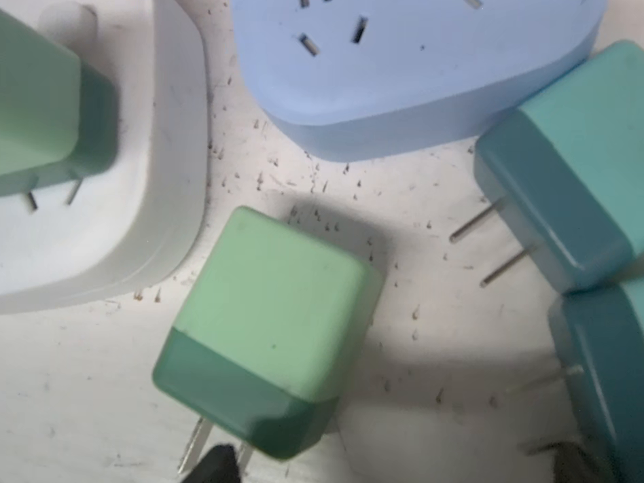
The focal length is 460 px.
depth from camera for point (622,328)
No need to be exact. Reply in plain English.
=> The depth of point (622,328) is 9 cm.
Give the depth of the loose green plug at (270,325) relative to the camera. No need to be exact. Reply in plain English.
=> The estimated depth of the loose green plug at (270,325) from the camera is 11 cm.
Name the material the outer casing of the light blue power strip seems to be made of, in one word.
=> Plastic
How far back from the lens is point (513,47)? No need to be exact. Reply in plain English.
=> Point (513,47) has a depth from the camera of 10 cm.
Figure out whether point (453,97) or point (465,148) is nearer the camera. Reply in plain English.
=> When point (465,148) and point (453,97) are compared by distance to the camera, the closer is point (453,97).
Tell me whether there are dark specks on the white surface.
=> Yes, there are many.
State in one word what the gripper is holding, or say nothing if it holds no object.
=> Nothing
